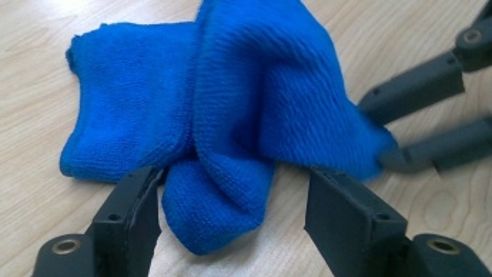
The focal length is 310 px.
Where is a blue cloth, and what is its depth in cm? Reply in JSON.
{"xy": [214, 99], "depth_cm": 12.1}
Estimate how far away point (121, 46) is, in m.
0.185
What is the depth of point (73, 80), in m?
0.205
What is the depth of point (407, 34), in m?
0.222
